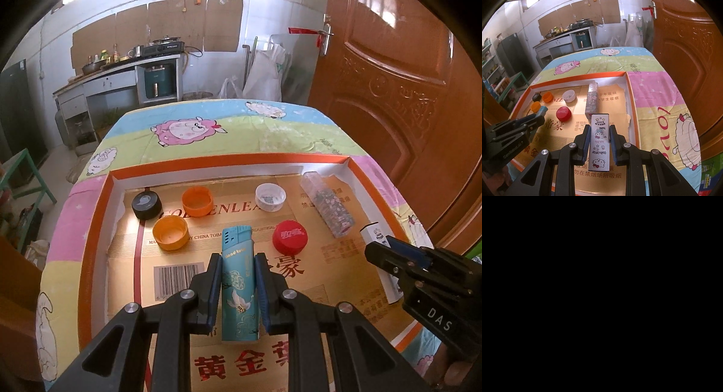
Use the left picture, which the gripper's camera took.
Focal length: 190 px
Input: Exceeds 6 cm in width: the red cap at x=290, y=240?
Output: Nope.
Input: Can you estimate how wide the white cap at x=270, y=197 actually is? Report lengths in centimetres. Just the number.
Output: 3.0
Input: The black cap at x=147, y=205 or the teal lighter at x=239, y=284: which one is nearer the camera?
Output: teal lighter
